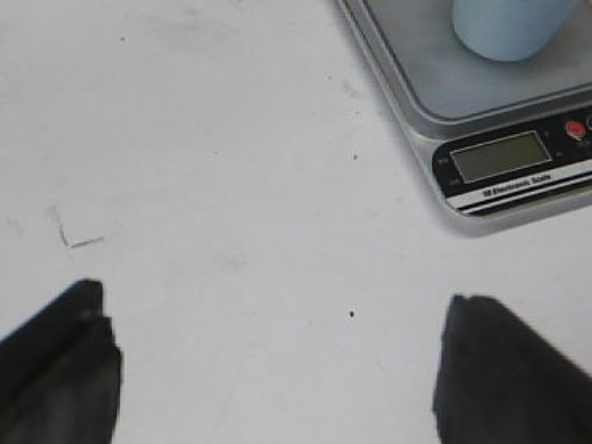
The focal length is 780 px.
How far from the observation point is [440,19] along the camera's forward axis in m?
0.456

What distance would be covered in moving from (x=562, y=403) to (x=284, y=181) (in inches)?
14.02

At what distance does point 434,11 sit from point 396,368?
210 mm

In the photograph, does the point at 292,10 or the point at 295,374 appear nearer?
the point at 295,374

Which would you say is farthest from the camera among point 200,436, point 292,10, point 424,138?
point 292,10

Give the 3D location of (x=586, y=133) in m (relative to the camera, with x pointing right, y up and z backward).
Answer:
(0.165, 0.051, -0.446)

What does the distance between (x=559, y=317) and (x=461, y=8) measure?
174 mm

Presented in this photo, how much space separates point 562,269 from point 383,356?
0.113 metres

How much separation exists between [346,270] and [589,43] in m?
0.201

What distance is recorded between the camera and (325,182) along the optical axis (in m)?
0.442

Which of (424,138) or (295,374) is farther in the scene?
(424,138)

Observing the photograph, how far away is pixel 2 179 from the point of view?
42.7 centimetres

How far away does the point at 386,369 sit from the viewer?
1.292 ft

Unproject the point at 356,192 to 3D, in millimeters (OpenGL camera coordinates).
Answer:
(34, 17, -440)

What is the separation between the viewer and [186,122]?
17.89 inches

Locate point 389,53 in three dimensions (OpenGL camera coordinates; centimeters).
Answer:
(5.4, 9.7, -44.4)

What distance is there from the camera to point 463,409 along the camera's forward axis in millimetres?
113

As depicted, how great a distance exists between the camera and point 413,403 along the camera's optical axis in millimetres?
387

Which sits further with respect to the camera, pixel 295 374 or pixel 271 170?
pixel 271 170

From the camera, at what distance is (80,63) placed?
46.9 cm

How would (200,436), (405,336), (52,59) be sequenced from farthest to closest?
(52,59), (405,336), (200,436)

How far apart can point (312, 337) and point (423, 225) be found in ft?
0.295

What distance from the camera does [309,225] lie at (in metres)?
0.428
